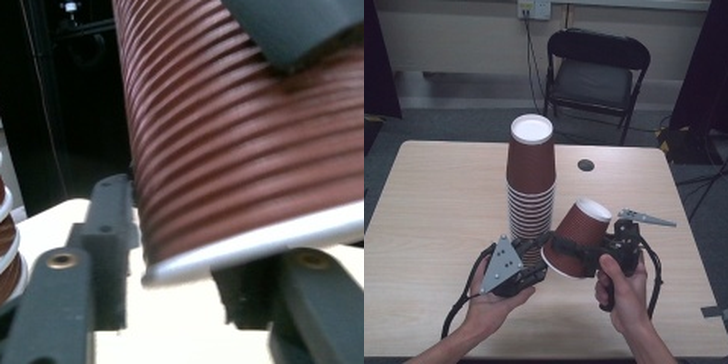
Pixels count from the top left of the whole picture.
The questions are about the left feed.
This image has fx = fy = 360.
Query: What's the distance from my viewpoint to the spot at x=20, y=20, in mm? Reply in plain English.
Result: The spot at x=20, y=20 has a depth from the camera of 1111 millimetres.
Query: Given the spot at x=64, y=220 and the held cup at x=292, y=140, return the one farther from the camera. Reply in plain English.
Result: Of the spot at x=64, y=220 and the held cup at x=292, y=140, the camera is farther from the spot at x=64, y=220.
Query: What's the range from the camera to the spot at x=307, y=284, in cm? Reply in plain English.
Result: The camera sees the spot at x=307, y=284 at a depth of 6.9 centimetres.
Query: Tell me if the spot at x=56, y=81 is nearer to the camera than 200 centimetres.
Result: Yes.
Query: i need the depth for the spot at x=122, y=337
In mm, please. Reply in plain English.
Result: Measured from the camera, the spot at x=122, y=337 is 314 millimetres away.
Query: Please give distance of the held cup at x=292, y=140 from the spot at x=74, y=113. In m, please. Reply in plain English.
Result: Between the held cup at x=292, y=140 and the spot at x=74, y=113, the distance is 1.249 metres.
